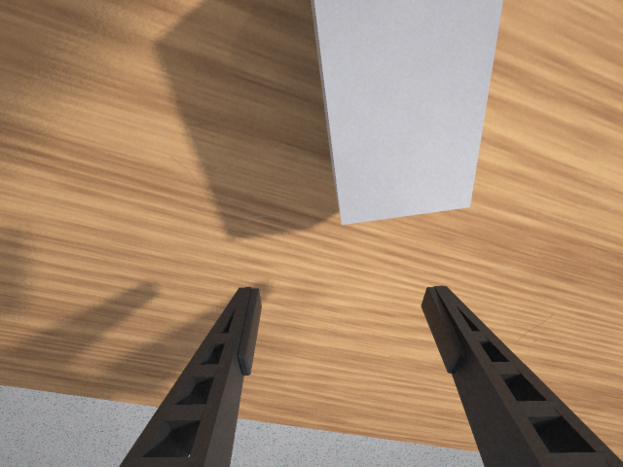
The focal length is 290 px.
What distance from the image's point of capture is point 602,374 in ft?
0.687

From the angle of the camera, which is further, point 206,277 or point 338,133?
point 206,277

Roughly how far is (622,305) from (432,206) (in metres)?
0.177

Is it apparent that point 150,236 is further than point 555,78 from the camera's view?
Yes

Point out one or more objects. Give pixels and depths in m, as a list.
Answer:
- block [404,100]: 0.070 m

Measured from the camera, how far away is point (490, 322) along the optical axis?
0.583ft

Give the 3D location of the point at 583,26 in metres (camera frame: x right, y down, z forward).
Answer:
(0.090, -0.069, 0.096)

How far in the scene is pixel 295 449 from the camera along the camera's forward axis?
2.378 metres

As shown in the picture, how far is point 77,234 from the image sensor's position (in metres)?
0.141

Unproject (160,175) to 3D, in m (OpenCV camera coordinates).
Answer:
(-0.065, -0.025, 0.124)

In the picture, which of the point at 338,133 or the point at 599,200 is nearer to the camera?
the point at 338,133

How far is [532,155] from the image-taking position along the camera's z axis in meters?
0.120

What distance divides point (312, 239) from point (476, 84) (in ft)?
0.303

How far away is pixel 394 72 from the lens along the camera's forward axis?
0.219 feet

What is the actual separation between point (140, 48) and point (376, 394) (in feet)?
0.822

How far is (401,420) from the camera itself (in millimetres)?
247

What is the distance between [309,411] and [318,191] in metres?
0.198

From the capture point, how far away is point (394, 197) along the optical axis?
3.33 inches
